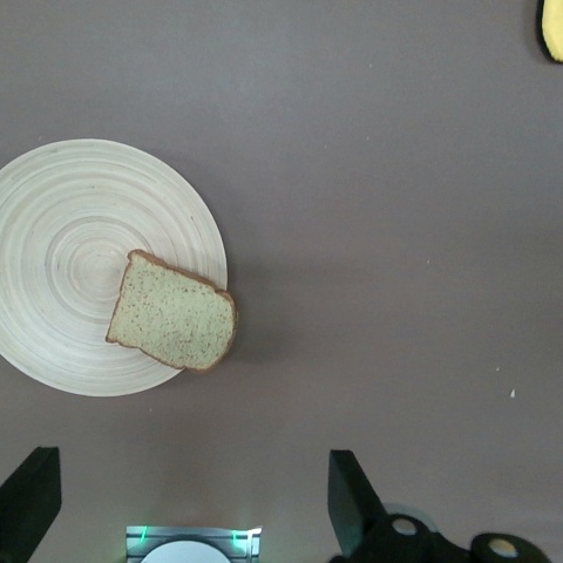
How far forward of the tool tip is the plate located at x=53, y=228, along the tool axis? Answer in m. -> 0.365 metres
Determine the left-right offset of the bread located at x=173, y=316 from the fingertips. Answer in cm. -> 4.9 centimetres to the left
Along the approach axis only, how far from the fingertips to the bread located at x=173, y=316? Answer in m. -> 0.351 metres
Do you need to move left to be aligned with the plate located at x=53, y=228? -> yes
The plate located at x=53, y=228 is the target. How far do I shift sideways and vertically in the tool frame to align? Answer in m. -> 0.187 metres to the left / 0.098 metres up
